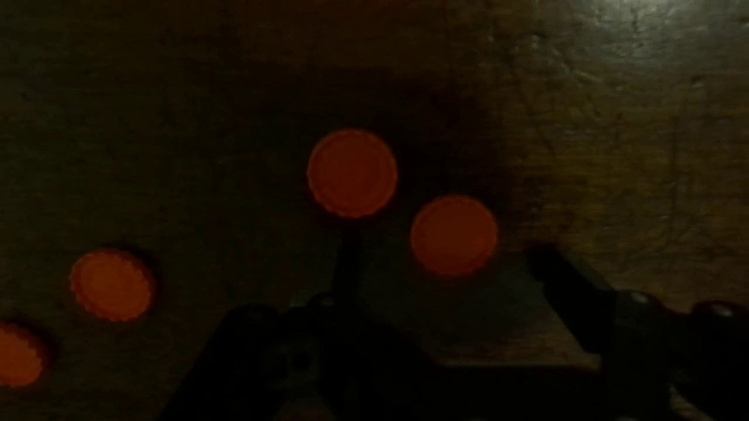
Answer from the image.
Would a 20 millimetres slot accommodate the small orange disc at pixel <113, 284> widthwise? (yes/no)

No

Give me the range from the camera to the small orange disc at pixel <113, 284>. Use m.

About 0.17 metres

